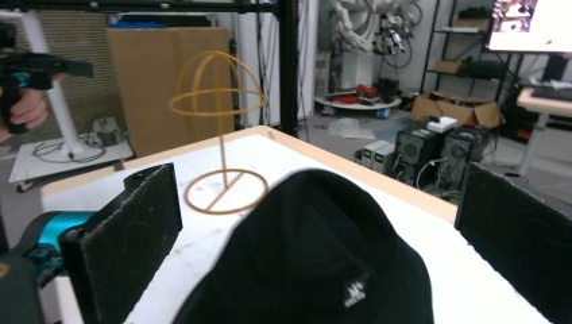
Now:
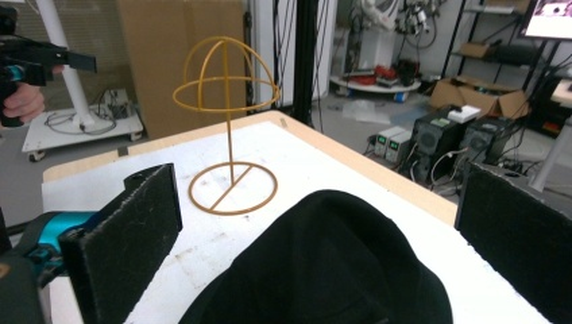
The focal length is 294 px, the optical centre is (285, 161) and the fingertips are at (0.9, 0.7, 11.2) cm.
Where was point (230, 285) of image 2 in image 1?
[229, 253]
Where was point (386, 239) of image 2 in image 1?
[364, 210]
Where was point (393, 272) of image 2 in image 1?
[371, 238]
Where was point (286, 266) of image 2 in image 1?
[276, 226]
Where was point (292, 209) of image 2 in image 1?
[282, 183]
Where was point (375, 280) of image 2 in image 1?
[357, 243]
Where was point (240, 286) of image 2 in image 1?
[238, 252]
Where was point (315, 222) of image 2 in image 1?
[299, 191]
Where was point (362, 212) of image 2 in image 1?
[341, 186]
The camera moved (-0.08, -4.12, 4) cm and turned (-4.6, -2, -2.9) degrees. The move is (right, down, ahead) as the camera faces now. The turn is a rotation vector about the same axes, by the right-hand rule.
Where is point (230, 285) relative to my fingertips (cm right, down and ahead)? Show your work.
Same point in image 1: (229, 253)
Lens distortion: small
Without the rotation = (229, 253) rotated by (4.6, 2, 2.9) degrees = (237, 225)
Shift in y = 225 − 285 = -60 px
Pixels from centre = 225 − 161 = 64 px
Depth = (focal length × move down − pixels from centre × move ahead) / shift = (294 × (-4.12) − 64 × 4) / (-60) = (-1211.28 − 256) / (-60) = -1467.28 / (-60) = 24.5 cm
Right of the camera = (x − centre x) × depth / focal length = (230 − 285) × 24.5 / 294 = -4.6 cm
Down from the camera = (y − centre y) × depth / focal length = (285 − 161) × 24.5 / 294 = 10.3 cm
From the fingertips = (right, down, depth) − fingertips = (-4.6, 10.3, 24.5) − (0.9, 0.7, 11.2) = (-5.5, 9.6, 13.3) cm
Would the fingertips close on that exact spot? no
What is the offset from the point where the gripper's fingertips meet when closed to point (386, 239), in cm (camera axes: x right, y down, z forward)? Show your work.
Same point in image 1: (364, 210)
Lens distortion: small
Without the rotation = (364, 210) rotated by (4.6, 2, 2.9) degrees = (372, 191)
Shift in y = 191 − 239 = -48 px
Pixels from centre = 191 − 161 = 30 px
Depth = (focal length × move down − pixels from centre × move ahead) / shift = (294 × (-4.12) − 30 × 4) / (-48) = (-1211.28 − 120) / (-48) = -1331.28 / (-48) = 27.7 cm
Right of the camera = (x − centre x) × depth / focal length = (386 − 285) × 27.7 / 294 = 9.5 cm
Down from the camera = (y − centre y) × depth / focal length = (239 − 161) × 27.7 / 294 = 7.3 cm
From the fingertips = (right, down, depth) − fingertips = (9.5, 7.3, 27.7) − (0.9, 0.7, 11.2) = (8.6, 6.6, 16.5) cm
Would the fingertips close on that exact spot? no
